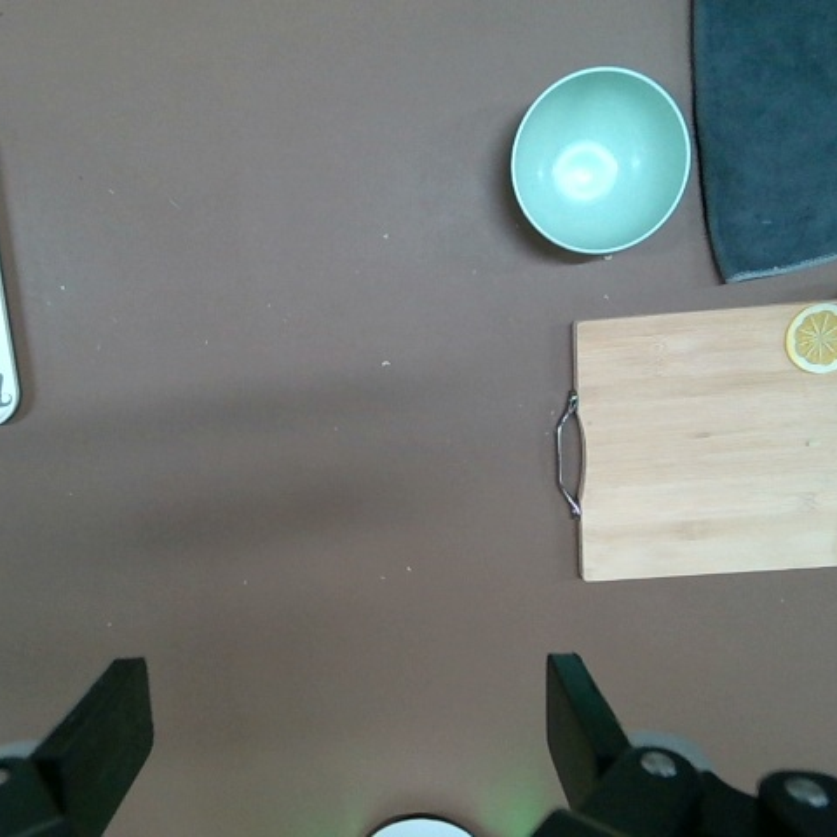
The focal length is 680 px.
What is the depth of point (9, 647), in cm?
66.1
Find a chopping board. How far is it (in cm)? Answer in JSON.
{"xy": [722, 449], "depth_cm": 58.6}
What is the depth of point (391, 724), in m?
0.663
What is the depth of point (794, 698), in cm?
64.0
